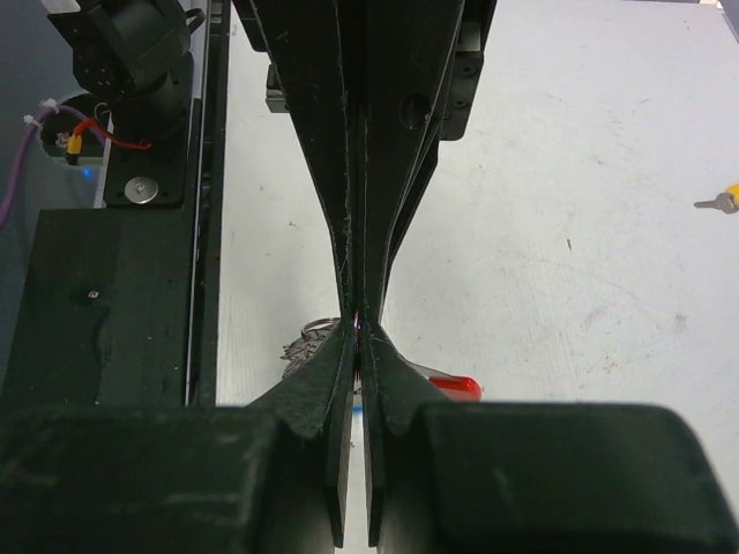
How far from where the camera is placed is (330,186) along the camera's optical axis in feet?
0.44

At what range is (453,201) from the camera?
0.47m

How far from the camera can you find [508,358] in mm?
407

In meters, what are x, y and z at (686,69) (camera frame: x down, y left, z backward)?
(-0.275, -0.427, -0.601)

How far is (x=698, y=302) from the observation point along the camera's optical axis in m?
0.46

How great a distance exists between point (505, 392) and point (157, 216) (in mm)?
353

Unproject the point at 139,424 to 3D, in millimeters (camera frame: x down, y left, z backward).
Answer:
(11, 16, -33)

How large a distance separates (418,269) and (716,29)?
604 mm

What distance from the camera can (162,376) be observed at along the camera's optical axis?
0.37 m

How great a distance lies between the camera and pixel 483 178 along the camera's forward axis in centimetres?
48.7

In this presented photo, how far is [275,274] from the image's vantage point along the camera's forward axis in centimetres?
41.5

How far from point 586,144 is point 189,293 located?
461mm

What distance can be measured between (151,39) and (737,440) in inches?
23.51

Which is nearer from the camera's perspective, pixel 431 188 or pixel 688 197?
pixel 431 188

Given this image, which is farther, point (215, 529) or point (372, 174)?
point (372, 174)

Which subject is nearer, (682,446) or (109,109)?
(682,446)

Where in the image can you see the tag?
(453, 387)

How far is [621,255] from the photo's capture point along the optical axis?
467 mm
